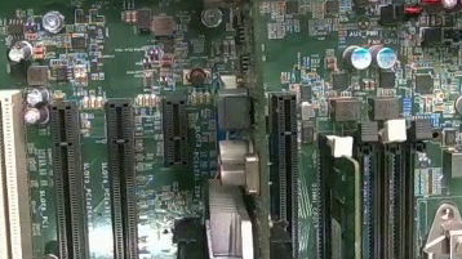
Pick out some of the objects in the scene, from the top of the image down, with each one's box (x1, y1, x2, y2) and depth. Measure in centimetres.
1. black expansion slot: [270, 93, 299, 251], 18.8 cm
2. black expansion slot: [161, 95, 188, 166], 18.4 cm

